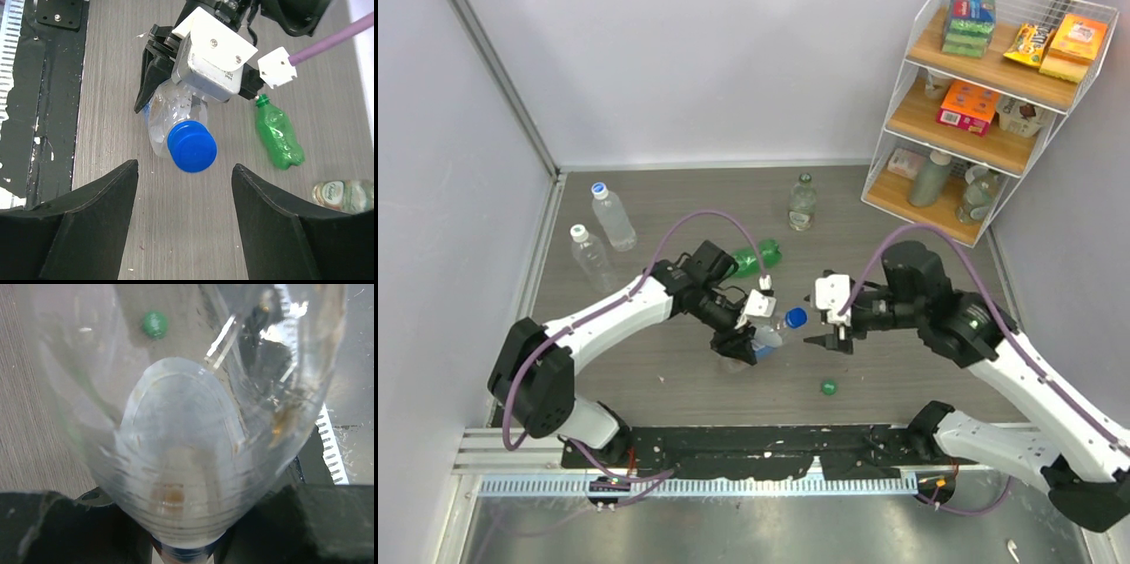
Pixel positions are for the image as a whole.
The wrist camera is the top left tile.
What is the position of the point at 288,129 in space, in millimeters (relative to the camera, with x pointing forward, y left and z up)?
(448, -199, 21)

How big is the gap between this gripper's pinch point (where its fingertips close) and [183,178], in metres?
0.27

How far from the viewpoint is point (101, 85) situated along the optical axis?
1.336 ft

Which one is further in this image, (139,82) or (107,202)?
(139,82)

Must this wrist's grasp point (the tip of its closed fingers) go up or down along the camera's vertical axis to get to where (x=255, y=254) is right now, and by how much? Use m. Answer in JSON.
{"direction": "down", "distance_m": 0.031}

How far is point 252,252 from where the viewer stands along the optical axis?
0.10 m

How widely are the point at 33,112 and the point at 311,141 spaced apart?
559 mm

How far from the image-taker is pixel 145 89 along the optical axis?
9.64 inches

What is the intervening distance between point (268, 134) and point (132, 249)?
12.74 inches

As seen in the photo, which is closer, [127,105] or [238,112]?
[127,105]

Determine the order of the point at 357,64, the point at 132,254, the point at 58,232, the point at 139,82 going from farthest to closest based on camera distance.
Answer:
the point at 357,64, the point at 139,82, the point at 132,254, the point at 58,232

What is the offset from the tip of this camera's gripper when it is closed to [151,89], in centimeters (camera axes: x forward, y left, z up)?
(8.8, 3.5, 7.0)

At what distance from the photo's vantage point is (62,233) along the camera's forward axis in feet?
0.21

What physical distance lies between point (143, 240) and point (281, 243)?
352 mm

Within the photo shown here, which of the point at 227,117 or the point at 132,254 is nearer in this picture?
the point at 132,254

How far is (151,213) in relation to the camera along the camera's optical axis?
38.9cm

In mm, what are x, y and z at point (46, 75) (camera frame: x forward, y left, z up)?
(381, 237, 109)

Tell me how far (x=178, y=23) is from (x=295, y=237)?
0.698 feet

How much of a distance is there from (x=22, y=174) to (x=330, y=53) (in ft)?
2.42

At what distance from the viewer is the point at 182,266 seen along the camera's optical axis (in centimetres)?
38.7

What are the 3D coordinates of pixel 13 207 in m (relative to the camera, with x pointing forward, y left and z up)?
(0.331, 0.255, -0.099)

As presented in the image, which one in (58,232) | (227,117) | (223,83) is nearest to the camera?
(58,232)

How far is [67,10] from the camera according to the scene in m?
0.41

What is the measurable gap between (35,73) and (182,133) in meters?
0.35

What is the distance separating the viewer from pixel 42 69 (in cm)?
38.1

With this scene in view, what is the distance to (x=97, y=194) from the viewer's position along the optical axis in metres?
0.09

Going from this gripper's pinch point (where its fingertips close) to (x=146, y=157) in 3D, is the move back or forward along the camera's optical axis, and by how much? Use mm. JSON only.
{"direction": "forward", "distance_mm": 256}
